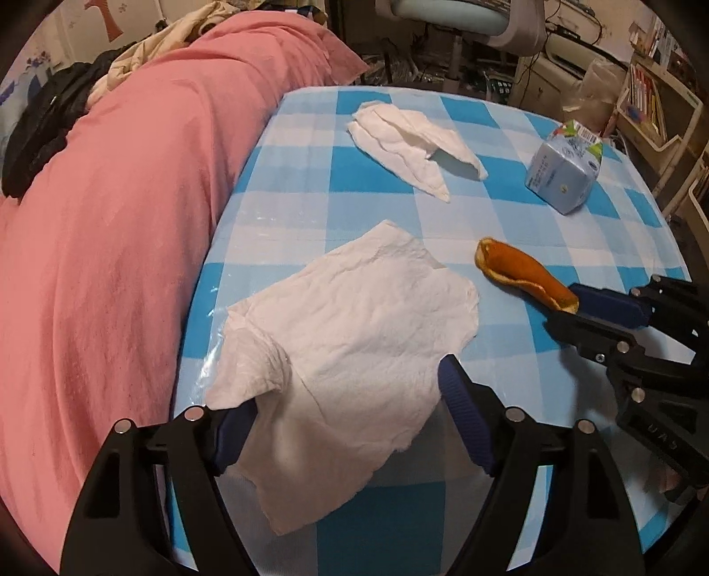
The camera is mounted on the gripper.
Q1. Say the depth of the blue checked table located at (337, 177). Roughly is fine.
A1. ~175 mm

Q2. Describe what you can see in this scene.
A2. A table with a checked blue and white cover holds white paper-like sheets, a small carton and a curled orange-brown piece that looks like peel. Pink fabric lies along the left side, and black gripper parts reach in from the bottom and right. The background is a cluttered room with a chair and shelves.

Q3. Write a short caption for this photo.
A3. Robot grippers over a messy checked tabletop

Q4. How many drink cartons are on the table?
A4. One

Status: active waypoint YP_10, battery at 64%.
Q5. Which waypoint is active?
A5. YP_10

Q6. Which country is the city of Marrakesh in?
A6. Morocco

